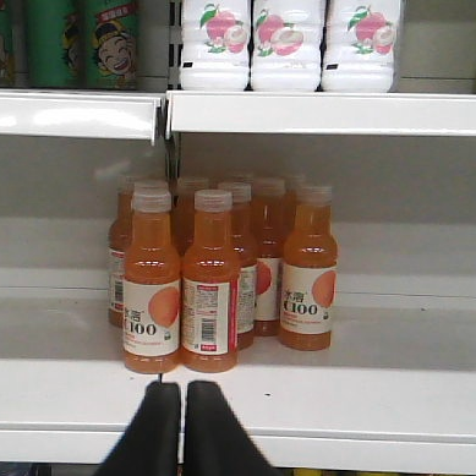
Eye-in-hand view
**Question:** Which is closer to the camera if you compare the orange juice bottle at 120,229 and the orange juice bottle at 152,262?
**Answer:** The orange juice bottle at 152,262

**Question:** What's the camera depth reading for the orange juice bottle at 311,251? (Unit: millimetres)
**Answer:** 692 mm

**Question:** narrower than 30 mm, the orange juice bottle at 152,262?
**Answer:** Nope

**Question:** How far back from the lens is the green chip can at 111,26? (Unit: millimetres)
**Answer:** 697 mm

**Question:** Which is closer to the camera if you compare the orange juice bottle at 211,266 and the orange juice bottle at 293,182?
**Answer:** The orange juice bottle at 211,266

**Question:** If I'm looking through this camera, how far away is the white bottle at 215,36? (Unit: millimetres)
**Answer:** 526 mm

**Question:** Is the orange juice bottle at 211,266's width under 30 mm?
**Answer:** Nope

